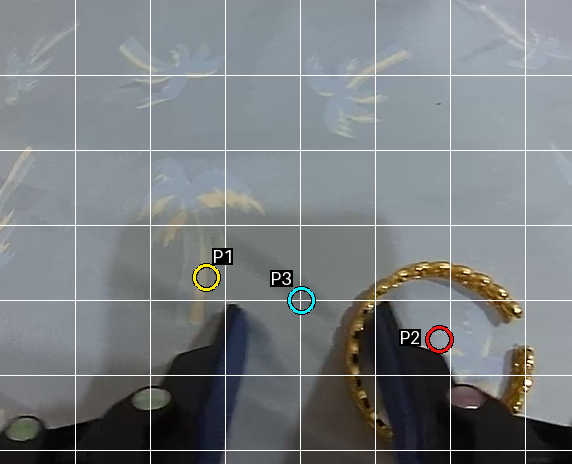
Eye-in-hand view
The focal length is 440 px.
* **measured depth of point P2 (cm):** 12.4
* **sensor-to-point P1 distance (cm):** 13.7
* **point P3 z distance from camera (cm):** 13.2
